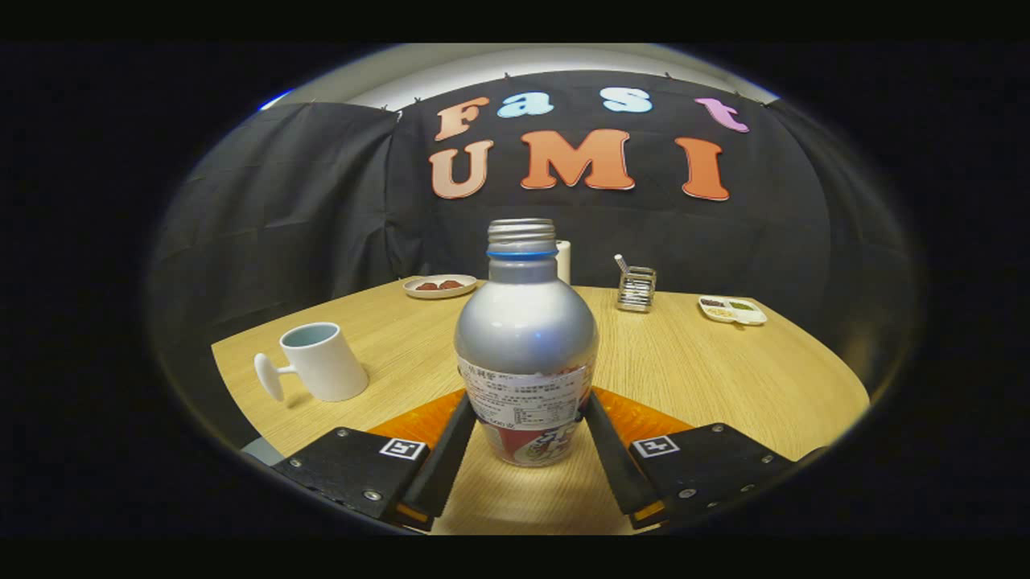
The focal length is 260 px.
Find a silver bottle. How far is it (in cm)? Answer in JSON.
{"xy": [527, 326], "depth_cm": 9.4}
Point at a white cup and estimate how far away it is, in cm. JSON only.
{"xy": [323, 363], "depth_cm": 18.0}
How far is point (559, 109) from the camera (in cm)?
66.6
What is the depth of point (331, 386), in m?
0.189
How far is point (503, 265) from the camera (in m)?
0.100
